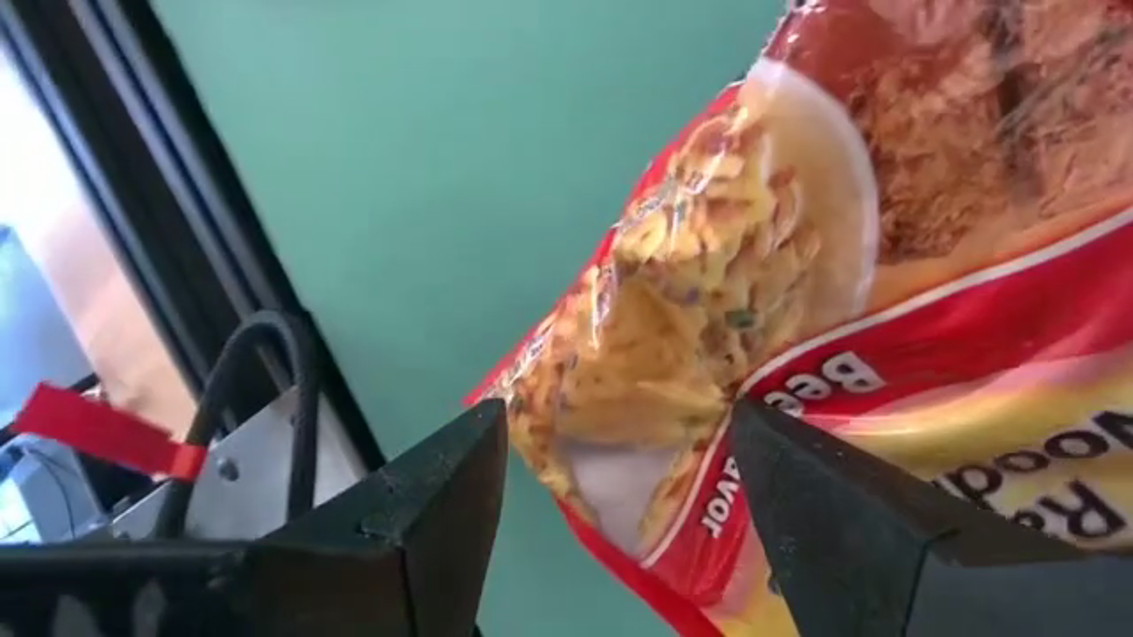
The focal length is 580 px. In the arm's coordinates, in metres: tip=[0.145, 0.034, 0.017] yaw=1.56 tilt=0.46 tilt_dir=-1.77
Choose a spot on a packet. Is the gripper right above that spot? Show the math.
Packet: at (836, 241)
Where the gripper would land: (677, 367)
Gap right in the picture ≈ 0.033 m
Gap up in the picture ≈ 0.035 m
Picture right, in the arm's axes = (cos(yaw), sin(yaw)) = (cos(1.56), sin(1.56)) = (0.011, 1.000)
Picture up, in the arm's axes = (-sin(yaw), cos(yaw)) = (-1.000, 0.011)
Move = gap right × picture right + gap up × picture up = 0.033 × (0.011, 1.000) + 0.035 × (-1.000, 0.011) = (-0.035, 0.033) m
Goal = tip + move = (0.145, 0.034) + (-0.035, 0.033) = (0.110, 0.067) m
Length of the move = √((-0.035)² + 0.033²) = 0.048 m
Lined up (within 0.02 m)? 0.048 ≥ 0.02, so no
